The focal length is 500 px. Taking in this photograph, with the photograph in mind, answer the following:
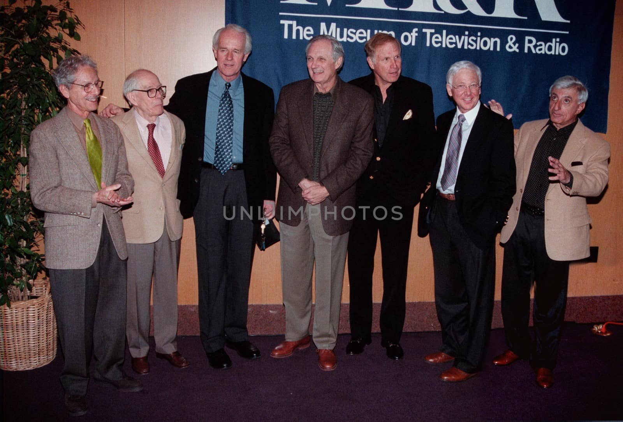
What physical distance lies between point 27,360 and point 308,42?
299 cm

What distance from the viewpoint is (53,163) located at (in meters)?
2.72

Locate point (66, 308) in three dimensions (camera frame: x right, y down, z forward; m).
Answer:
(-1.38, 0.55, 2.82)

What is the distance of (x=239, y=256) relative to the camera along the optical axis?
3535mm

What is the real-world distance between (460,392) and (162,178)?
2369 millimetres

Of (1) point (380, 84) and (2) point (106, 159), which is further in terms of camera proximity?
(1) point (380, 84)

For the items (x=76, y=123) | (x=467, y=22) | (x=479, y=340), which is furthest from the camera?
(x=467, y=22)

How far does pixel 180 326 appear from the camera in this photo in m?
4.07

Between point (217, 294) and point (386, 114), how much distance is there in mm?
1738

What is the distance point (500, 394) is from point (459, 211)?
1.20 meters

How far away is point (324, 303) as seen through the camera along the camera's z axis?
3.55 metres

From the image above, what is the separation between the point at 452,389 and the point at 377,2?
2.93 meters

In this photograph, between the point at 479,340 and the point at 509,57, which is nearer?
the point at 479,340

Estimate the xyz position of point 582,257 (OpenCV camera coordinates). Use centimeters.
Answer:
(180, 31, 332)

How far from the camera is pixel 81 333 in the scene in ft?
9.43

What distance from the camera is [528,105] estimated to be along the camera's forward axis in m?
4.27

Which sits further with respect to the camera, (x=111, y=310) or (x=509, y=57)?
(x=509, y=57)

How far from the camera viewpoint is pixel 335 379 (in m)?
3.35

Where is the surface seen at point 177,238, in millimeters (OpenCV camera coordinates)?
(-911, 186, 3402)

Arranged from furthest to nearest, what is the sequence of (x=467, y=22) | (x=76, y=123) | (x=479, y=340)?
(x=467, y=22), (x=479, y=340), (x=76, y=123)

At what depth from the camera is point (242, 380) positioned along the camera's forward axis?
3.31m

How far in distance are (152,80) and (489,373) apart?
3.01m

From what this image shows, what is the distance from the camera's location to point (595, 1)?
169 inches
